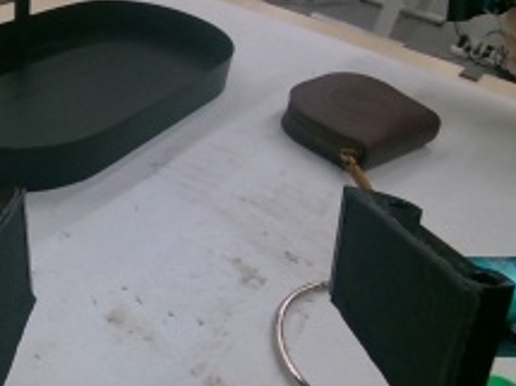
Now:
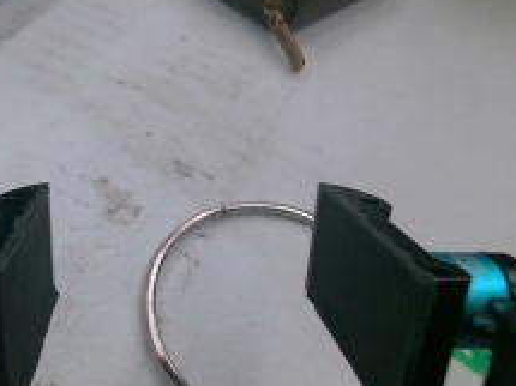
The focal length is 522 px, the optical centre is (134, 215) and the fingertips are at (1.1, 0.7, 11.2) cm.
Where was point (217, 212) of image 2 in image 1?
[317, 285]
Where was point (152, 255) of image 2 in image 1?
[276, 309]
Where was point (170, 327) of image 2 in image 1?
[293, 353]
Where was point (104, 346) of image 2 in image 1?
[251, 360]
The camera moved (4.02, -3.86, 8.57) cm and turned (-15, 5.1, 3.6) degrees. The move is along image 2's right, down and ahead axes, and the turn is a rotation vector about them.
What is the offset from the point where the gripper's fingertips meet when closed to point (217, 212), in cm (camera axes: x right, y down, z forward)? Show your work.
In image 1: (317, 285)
Lens distortion: small
Without the rotation = (317, 285) rotated by (15, -5.1, -3.6) degrees = (266, 138)
Parallax in y = 138 - 212 = -74 px
Pixels from centre = 138 - 215 = -77 px
Depth = (focal length * move down - pixels from centre * move ahead) / parallax = (522 * (-3.86) - (-77) * 8.57) / (-74) = (-2014.92 - (-659.89)) / (-74) = -1355.03 / (-74) = 18.3 cm
Right of the camera = (x - centre x) * depth / focal length = (217 - 134) * 18.3 / 522 = 2.9 cm
Down from the camera = (y - centre y) * depth / focal length = (212 - 215) * 18.3 / 522 = -0.1 cm
From the fingertips = (right, down, depth) - fingertips = (2.9, -0.1, 18.3) - (1.1, 0.7, 11.2) = (1.8, -0.8, 7.1) cm
Is that point where the fingertips would close? no
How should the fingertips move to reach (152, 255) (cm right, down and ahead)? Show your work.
In image 1: (276, 309)
Lens distortion: small
Without the rotation = (276, 309) rotated by (15, -5.1, -3.6) degrees = (227, 163)
Parallax in y = 163 - 255 = -92 px
Pixels from centre = 163 - 215 = -52 px
Depth = (focal length * move down - pixels from centre * move ahead) / parallax = (522 * (-3.86) - (-52) * 8.57) / (-92) = (-2014.92 - (-445.64)) / (-92) = -1569.28 / (-92) = 17.1 cm
Right of the camera = (x - centre x) * depth / focal length = (152 - 134) * 17.1 / 522 = 0.6 cm
Down from the camera = (y - centre y) * depth / focal length = (255 - 215) * 17.1 / 522 = 1.3 cm
From the fingertips = (right, down, depth) - fingertips = (0.6, 1.3, 17.1) - (1.1, 0.7, 11.2) = (-0.5, 0.6, 5.9) cm
Is that point where the fingertips would close? no
